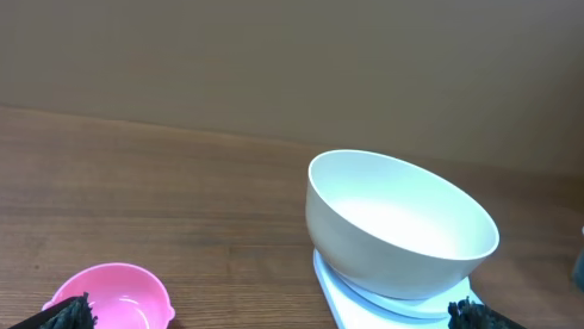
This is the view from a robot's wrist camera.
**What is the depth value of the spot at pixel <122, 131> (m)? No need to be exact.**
Somewhere near 0.53 meters.

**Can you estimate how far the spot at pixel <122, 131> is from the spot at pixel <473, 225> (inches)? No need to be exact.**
Approximately 18 inches.

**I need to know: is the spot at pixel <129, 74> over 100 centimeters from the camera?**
no

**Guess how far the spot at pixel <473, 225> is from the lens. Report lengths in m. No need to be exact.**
Close to 0.36 meters.

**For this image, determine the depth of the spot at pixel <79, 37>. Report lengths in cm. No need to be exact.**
It's 52 centimeters away.

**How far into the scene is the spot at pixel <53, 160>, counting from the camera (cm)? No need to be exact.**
Somewhere near 43 centimeters.

